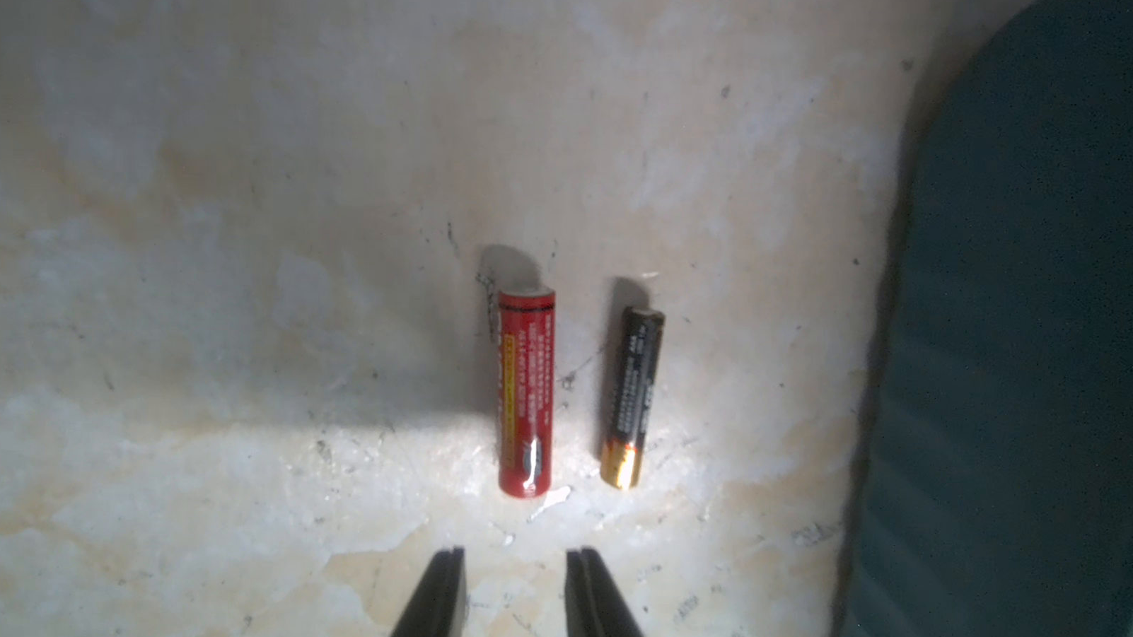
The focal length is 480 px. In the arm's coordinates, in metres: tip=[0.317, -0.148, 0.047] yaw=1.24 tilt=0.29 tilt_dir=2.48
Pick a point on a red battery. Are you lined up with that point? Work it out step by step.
Red battery: at (527, 392)
Going straight down, the gripper lands at: (520, 509)
Offset right in the image ≈ 0.002 m
Offset up in the image ≈ 0.028 m
Image right, in the arm's axes = (cos(yaw), sin(yaw)) = (cos(1.24), sin(1.24)) = (0.325, 0.946)
Image up, in the arm's axes = (-sin(yaw), cos(yaw)) = (-0.946, 0.325)
Move = offset right * image right + offset up * image up = 0.002 * (0.325, 0.946) + 0.028 * (-0.946, 0.325) = (-0.026, 0.011) m
New position = tip + move = (0.317, -0.148) + (-0.026, 0.011) = (0.291, -0.137) m
Distance to move = sqrt((-0.026)^2 + 0.011^2) = 0.028 m
Lined up (within 0.02 m)? 0.028 >= 0.02, so no
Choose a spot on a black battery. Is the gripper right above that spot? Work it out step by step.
Black battery: at (632, 397)
Going straight down, the gripper lands at: (520, 509)
Offset right in the image ≈ 0.028 m
Offset up in the image ≈ 0.024 m
Image right, in the arm's axes = (cos(yaw), sin(yaw)) = (cos(1.24), sin(1.24)) = (0.325, 0.946)
Image up, in the arm's axes = (-sin(yaw), cos(yaw)) = (-0.946, 0.325)
Move = offset right * image right + offset up * image up = 0.028 * (0.325, 0.946) + 0.024 * (-0.946, 0.325) = (-0.014, 0.034) m
New position = tip + move = (0.317, -0.148) + (-0.014, 0.034) = (0.303, -0.114) m
Distance to move = sqrt((-0.014)^2 + 0.034^2) = 0.037 m
Lined up (within 0.02 m)? 0.037 >= 0.02, so no
